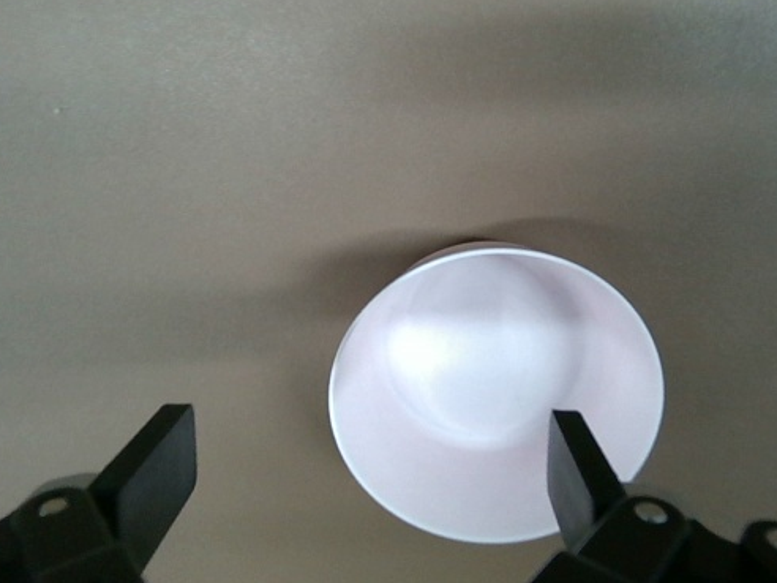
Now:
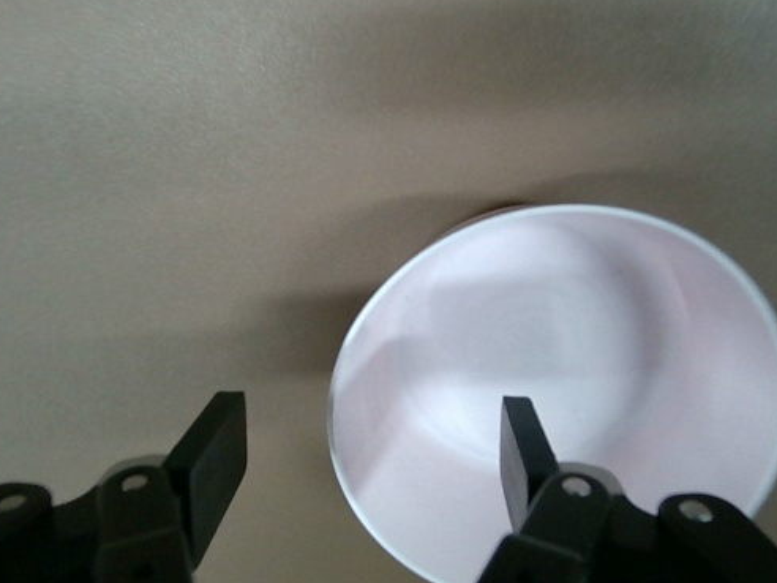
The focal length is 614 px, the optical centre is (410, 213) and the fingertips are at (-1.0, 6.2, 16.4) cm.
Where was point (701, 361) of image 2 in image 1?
[610, 368]
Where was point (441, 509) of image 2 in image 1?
[406, 465]
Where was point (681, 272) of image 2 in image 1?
[600, 304]
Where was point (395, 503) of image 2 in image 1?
[372, 457]
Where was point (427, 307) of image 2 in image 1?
[407, 314]
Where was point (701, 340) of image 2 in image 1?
[611, 354]
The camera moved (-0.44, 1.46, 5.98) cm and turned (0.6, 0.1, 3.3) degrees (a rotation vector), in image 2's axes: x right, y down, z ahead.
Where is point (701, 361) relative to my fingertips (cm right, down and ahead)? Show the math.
Same point in image 1: (610, 368)
Lens distortion: small
Corrected for the turn = (610, 368) rotated by (-0.6, -0.1, -3.3) degrees = (618, 363)
Parallax in x = 618 − 701 = -83 px
Pixels from centre = 618 − 410 = 208 px
Depth = (focal length × move right − pixels from centre × move ahead) / parallax = (614 × (-0.44) − 208 × 5.98) / (-83) = (-270.16 − 1243.84) / (-83) = -1514 / (-83) = 18.2 cm
Right of the camera = (x − centre x) × depth / focal length = (701 − 410) × 18.2 / 614 = 8.6 cm
Down from the camera = (y − centre y) × depth / focal length = (361 − 213) × 18.2 / 614 = 4.4 cm
Offset = (right, down, depth) − fingertips = (8.6, 4.4, 18.2) − (-1.0, 6.2, 16.4) = (9.6, -1.8, 1.8) cm
Would closing now pinch that exact spot? no
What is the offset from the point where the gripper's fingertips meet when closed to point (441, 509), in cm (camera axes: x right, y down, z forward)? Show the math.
Same point in image 1: (406, 465)
Lens distortion: small
Corrected for the turn = (406, 465) rotated by (-0.6, -0.1, -3.3) degrees = (420, 472)
Parallax in y = 472 − 509 = -37 px
Pixels from centre = 472 − 213 = 259 px
Depth = (focal length × move down − pixels from centre × move ahead) / parallax = (614 × 1.46 − 259 × 5.98) / (-37) = (896.44 − 1548.82) / (-37) = -652.38 / (-37) = 17.6 cm
Right of the camera = (x − centre x) × depth / focal length = (441 − 410) × 17.6 / 614 = 0.9 cm
Down from the camera = (y − centre y) × depth / focal length = (509 − 213) × 17.6 / 614 = 8.5 cm
Offset = (right, down, depth) − fingertips = (0.9, 8.5, 17.6) − (-1.0, 6.2, 16.4) = (1.9, 2.3, 1.2) cm
Would closing now pinch that exact spot? no
